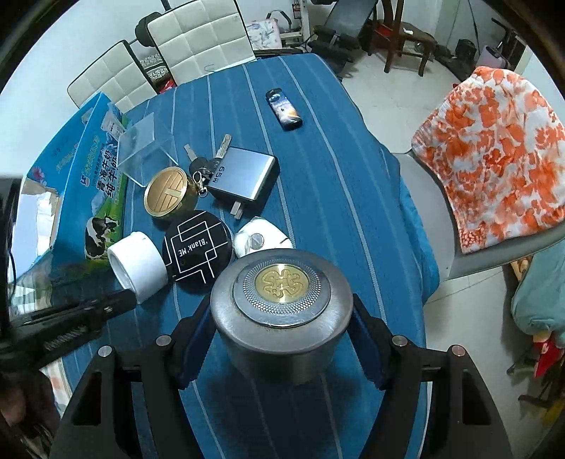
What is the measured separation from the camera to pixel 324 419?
15.5 cm

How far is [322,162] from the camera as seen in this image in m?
0.222

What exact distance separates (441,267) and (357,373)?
0.434 m

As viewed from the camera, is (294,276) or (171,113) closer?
(294,276)

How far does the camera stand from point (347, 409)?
155 millimetres

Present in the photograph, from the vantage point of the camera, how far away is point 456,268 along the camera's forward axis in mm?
414

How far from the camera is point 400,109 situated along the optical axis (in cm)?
107.2

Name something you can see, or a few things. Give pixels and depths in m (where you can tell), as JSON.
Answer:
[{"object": "blue carton", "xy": [85, 170]}, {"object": "blue striped tablecloth", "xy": [318, 148], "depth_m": 0.227}, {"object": "black round case", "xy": [198, 247], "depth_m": 0.188}, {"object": "clear box", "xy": [148, 148]}, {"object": "heavy round metal tin", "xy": [283, 307], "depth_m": 0.092}]

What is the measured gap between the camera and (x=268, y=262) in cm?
11.1

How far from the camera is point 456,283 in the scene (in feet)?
2.541

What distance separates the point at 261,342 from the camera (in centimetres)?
8.0

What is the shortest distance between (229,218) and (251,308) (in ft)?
0.474

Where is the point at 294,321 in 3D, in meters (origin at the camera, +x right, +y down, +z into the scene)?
(0.006, 0.034, 0.086)

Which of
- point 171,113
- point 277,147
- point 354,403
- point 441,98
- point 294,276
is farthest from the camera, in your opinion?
point 441,98

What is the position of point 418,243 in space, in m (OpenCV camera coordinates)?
(0.321, 0.007, 0.434)

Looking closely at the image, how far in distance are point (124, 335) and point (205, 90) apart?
38.3 cm

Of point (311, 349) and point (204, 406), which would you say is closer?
point (311, 349)

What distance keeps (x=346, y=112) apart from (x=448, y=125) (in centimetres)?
36.8
